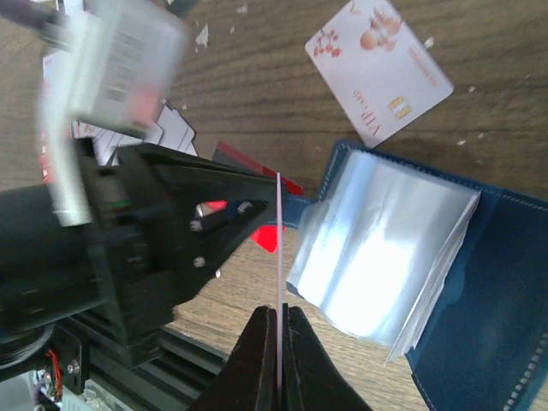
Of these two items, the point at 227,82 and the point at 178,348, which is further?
the point at 178,348

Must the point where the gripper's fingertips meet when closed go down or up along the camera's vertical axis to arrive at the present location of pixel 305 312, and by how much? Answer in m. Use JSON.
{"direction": "down", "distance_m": 0.039}

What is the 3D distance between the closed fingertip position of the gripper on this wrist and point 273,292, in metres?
0.151

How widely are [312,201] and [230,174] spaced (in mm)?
62

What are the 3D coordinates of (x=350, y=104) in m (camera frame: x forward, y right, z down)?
(0.207, 0.049, -0.063)

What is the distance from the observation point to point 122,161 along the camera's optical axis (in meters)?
0.141

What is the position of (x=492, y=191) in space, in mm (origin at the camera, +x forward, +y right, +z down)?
(167, 111, -7)

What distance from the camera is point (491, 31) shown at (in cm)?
16.6

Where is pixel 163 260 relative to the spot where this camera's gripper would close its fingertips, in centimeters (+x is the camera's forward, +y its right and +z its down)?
(2.5, -4.1, -1.4)

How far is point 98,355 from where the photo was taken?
37.4 centimetres

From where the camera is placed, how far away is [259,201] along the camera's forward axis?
0.622 ft

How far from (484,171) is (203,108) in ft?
0.676

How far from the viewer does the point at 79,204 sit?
0.114 metres

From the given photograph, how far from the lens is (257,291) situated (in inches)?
9.91

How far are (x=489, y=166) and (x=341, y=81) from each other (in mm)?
98

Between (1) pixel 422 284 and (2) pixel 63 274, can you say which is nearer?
(2) pixel 63 274

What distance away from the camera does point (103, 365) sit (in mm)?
369

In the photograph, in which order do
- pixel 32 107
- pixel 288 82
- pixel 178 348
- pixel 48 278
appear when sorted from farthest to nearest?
pixel 32 107 → pixel 178 348 → pixel 288 82 → pixel 48 278

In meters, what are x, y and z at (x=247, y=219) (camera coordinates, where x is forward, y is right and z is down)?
(0.183, -0.013, 0.008)

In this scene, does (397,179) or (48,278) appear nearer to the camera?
(48,278)

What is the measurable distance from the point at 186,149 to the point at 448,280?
0.719 feet

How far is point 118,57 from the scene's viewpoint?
10.2cm

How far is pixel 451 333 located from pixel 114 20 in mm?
186

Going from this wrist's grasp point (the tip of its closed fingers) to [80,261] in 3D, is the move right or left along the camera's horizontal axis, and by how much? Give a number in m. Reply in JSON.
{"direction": "left", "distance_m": 0.072}

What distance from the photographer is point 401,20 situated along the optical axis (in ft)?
0.622

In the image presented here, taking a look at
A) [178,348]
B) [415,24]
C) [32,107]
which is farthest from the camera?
[32,107]

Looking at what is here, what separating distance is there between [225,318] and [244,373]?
222 millimetres
